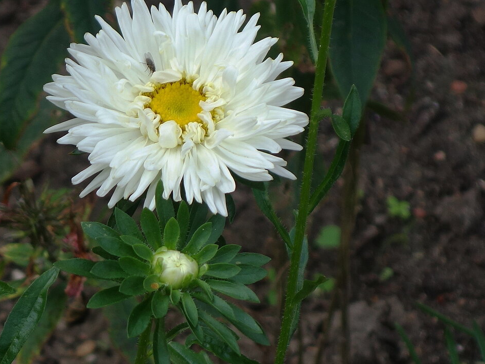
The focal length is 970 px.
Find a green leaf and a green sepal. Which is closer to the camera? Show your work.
Green leaf: pixel (28, 70), depth ≈ 40.4 cm
Green sepal: pixel (107, 297), depth ≈ 26.8 cm
Depths: 26.8 < 40.4
Closer: green sepal
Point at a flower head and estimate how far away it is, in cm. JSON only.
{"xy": [177, 104], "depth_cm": 30.6}
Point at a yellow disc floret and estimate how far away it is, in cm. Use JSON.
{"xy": [177, 102], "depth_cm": 30.6}
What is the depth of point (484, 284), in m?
0.512
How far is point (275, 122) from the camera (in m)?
0.276
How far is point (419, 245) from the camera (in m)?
0.534
